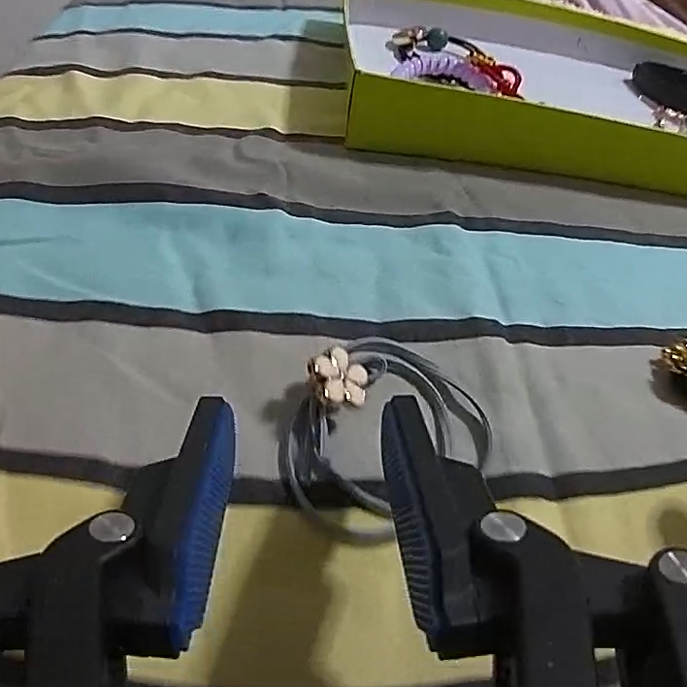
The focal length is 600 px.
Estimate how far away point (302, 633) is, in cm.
11.0
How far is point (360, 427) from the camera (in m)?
0.150
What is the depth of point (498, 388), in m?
0.163
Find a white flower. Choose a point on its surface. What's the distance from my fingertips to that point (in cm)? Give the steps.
Where the fingertips would meet: at (312, 414), depth: about 13.1 cm
White flower: at (338, 379), depth: about 14.6 cm
Forward = object depth - fingertip depth = 14.6 - 13.1 = 1.5 cm
Right of the fingertips: about 0.6 cm
Down from the fingertips: about -0.5 cm
Straight-line distance = sqrt(forward^2 + right^2 + down^2) = sqrt(1.5^2 + 0.6^2 + (-0.5)^2) = 1.7 cm
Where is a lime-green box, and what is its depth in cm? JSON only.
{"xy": [586, 135], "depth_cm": 23.0}
